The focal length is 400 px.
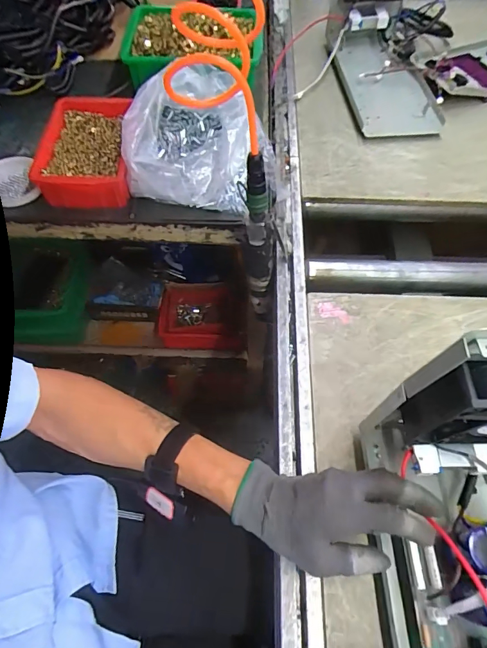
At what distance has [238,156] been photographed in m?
0.603

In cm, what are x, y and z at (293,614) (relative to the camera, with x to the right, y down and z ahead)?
(4.7, 27.4, 37.7)

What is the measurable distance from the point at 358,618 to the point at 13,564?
1.067 feet

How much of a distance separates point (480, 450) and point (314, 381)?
185 mm

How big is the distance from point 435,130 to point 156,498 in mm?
758

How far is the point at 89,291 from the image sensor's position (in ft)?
3.233

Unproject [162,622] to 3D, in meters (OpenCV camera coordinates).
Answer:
(-0.091, 0.338, 0.453)

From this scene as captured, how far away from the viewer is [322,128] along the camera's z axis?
71.0 cm

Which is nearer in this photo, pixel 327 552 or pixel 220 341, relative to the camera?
pixel 327 552

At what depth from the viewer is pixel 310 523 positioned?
1.143ft

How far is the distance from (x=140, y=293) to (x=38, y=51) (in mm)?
494

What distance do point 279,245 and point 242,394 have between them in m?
0.626

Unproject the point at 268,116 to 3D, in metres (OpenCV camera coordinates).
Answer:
(0.046, -0.389, 0.749)

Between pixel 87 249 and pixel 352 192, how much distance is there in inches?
26.19

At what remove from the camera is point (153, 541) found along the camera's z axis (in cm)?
48.5

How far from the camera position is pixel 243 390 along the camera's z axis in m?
1.116

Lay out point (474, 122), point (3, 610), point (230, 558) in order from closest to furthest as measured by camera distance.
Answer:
1. point (3, 610)
2. point (230, 558)
3. point (474, 122)

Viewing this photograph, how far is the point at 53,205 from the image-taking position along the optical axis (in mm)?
611

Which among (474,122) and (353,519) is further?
(474,122)

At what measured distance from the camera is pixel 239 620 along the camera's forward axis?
452mm

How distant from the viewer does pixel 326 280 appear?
61.0 cm

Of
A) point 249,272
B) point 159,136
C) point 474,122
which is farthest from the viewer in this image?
point 474,122
